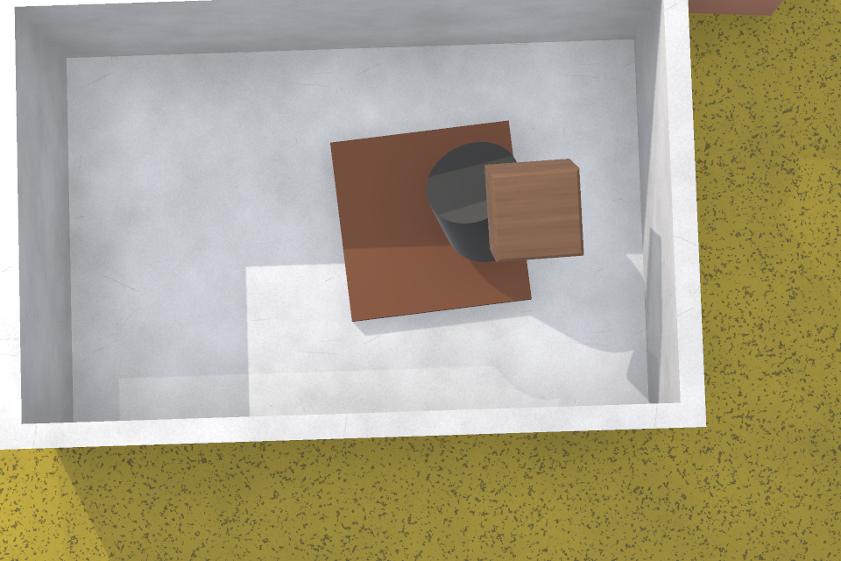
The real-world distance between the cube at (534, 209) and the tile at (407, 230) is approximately 10.8 cm.
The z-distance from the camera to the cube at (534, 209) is 82.9 cm.
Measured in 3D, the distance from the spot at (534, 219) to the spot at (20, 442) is 24.0 cm.
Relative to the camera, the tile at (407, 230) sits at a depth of 92.1 cm.
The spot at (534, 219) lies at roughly 83.0 cm from the camera.
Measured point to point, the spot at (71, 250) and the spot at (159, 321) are 5.6 cm apart.
